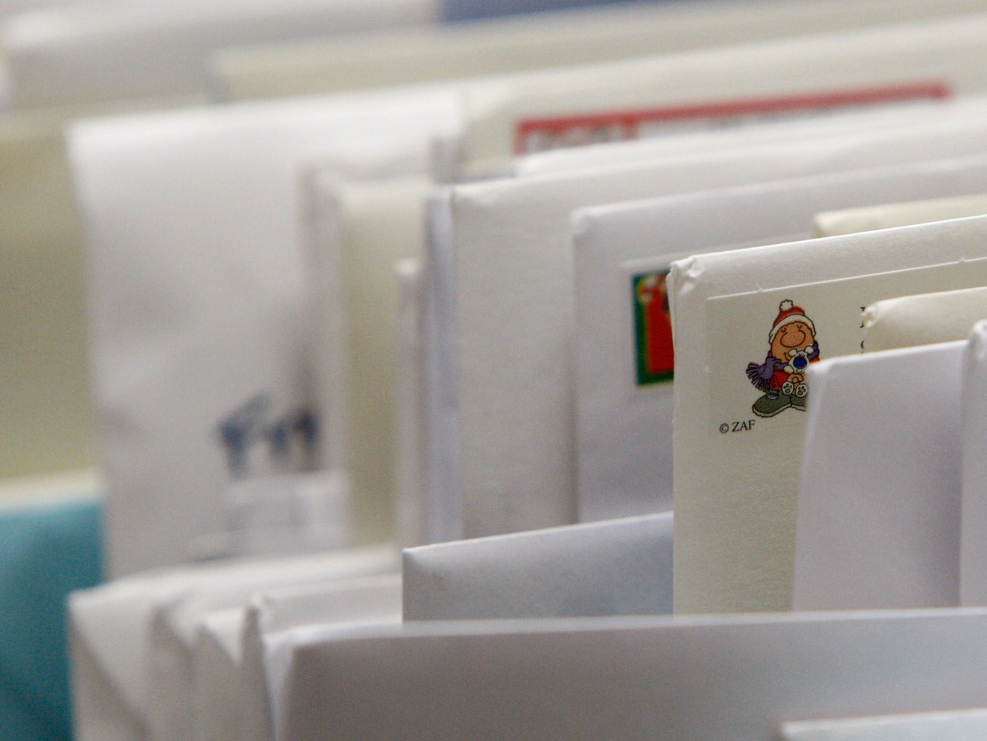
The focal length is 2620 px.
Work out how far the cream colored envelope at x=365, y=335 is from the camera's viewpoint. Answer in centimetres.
49.5
